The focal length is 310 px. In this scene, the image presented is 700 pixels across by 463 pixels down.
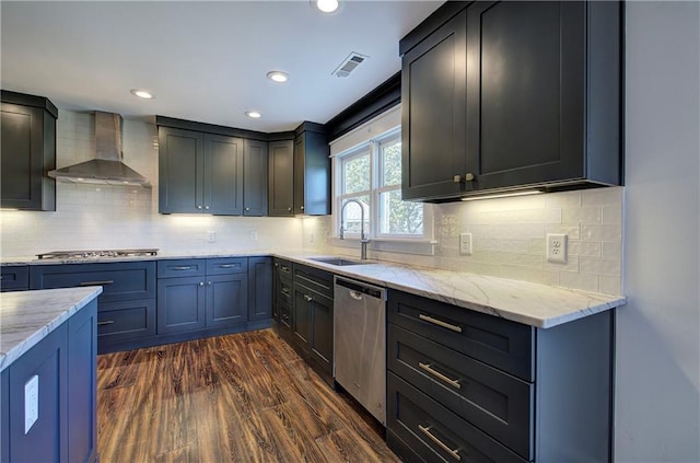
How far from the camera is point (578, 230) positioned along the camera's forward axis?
1.42m

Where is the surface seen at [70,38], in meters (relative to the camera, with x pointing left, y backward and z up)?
(1.77, -1.96, 1.22)

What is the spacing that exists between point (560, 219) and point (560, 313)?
2.09ft

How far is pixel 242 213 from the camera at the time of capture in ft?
12.6

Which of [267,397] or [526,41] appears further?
[267,397]

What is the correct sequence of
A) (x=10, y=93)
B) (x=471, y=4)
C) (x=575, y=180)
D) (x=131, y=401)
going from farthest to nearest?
(x=10, y=93) → (x=131, y=401) → (x=471, y=4) → (x=575, y=180)

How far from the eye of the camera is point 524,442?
3.37ft

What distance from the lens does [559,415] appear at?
1098 mm

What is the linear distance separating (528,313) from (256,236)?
3.63 metres

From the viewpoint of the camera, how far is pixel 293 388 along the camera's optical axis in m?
2.29

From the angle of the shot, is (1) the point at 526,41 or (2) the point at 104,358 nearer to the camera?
(1) the point at 526,41

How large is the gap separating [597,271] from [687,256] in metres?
0.28

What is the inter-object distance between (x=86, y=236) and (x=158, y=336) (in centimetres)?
133

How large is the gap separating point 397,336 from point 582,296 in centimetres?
84

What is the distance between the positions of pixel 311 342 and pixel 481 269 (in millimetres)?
1485

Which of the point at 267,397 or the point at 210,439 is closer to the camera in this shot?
the point at 210,439

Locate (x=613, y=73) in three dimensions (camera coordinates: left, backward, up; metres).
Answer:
(-1.05, -1.24, 0.63)

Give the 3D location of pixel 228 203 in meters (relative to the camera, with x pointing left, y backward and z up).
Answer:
(1.46, -3.73, 0.34)

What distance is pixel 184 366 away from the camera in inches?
105

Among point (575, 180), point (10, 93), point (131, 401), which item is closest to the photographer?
point (575, 180)

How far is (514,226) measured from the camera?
5.56ft

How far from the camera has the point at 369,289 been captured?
6.00 ft

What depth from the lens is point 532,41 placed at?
1.26 meters
